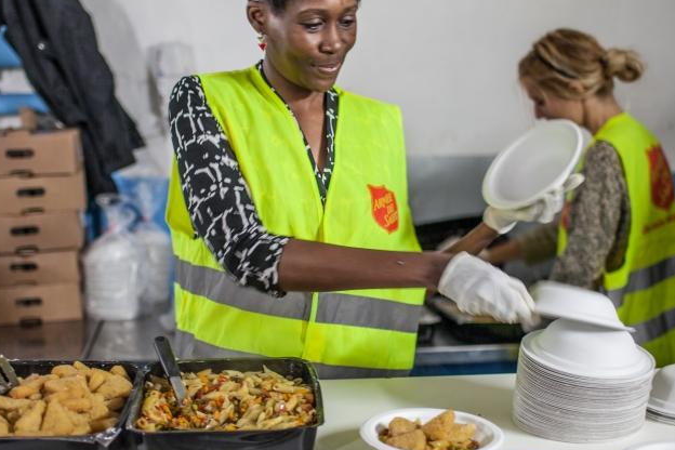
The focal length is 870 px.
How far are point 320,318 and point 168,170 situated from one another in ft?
6.34

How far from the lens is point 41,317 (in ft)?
11.4

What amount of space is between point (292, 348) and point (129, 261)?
1625 mm

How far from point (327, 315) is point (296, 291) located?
271 millimetres

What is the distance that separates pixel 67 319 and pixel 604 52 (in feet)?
7.55

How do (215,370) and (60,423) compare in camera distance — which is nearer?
(60,423)

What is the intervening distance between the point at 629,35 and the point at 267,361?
2.95m

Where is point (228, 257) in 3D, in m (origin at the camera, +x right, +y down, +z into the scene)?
(-0.23, 0.07, 1.81)

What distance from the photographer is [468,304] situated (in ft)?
5.40

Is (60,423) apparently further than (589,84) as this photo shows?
No

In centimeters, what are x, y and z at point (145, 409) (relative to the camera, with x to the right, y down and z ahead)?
(-35, 34, 160)

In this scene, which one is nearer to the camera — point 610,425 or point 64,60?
point 610,425

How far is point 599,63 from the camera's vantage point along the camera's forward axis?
3.14 m

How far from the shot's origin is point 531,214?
6.75 ft

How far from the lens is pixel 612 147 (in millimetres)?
2974

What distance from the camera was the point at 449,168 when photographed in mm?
4017

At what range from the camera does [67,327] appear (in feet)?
11.3

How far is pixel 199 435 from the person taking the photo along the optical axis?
58.4 inches

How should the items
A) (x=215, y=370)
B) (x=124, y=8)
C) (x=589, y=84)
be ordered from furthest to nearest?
1. (x=124, y=8)
2. (x=589, y=84)
3. (x=215, y=370)

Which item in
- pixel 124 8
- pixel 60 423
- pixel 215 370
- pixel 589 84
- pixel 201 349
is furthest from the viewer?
pixel 124 8

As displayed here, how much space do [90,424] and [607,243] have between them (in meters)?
1.99

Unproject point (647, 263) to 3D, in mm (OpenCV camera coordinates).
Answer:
(1084, 134, 3103)

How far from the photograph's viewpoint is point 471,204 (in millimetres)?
3998
